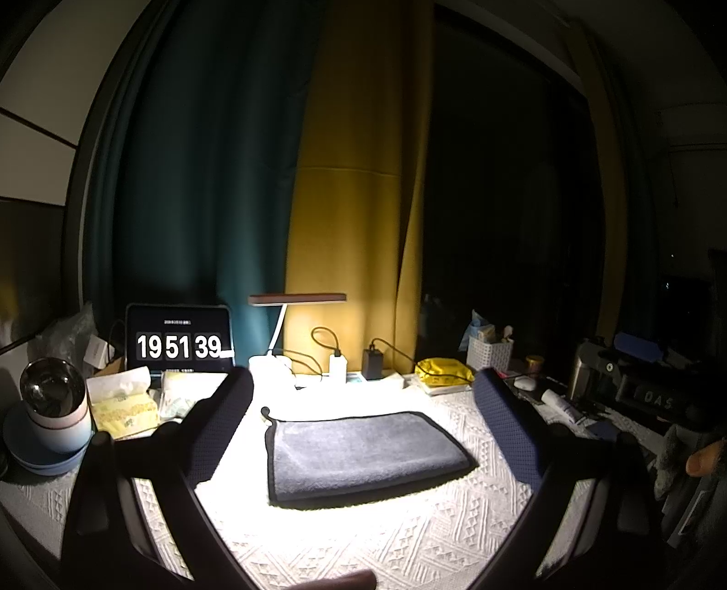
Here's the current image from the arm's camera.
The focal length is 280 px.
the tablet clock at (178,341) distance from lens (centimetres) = 50.0
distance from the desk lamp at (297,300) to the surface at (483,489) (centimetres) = 40.2
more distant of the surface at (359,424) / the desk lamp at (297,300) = surface at (359,424)
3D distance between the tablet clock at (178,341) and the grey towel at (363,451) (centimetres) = 43.2
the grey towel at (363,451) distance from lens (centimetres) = 40.3
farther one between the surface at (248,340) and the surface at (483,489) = surface at (248,340)
